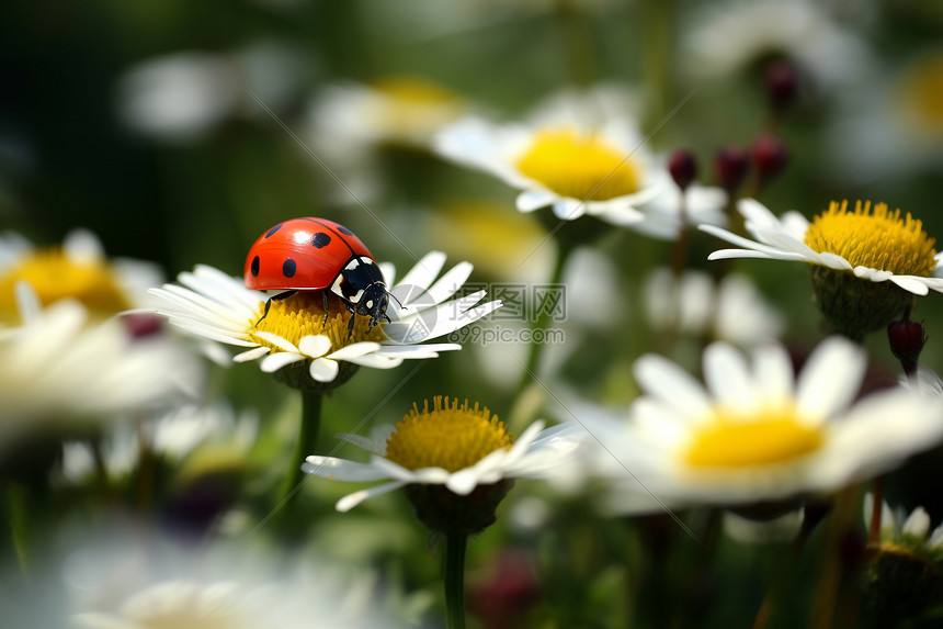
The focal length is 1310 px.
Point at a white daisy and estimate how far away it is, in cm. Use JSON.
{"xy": [309, 324], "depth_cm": 7.3}
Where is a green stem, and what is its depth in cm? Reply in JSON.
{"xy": [542, 324], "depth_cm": 8.5}
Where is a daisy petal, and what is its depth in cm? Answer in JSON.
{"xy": [341, 470], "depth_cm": 6.6}
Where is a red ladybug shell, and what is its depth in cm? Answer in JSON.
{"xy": [300, 255], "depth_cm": 7.7}
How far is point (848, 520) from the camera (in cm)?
7.2
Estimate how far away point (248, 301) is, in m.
0.08
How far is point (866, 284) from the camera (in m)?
0.07
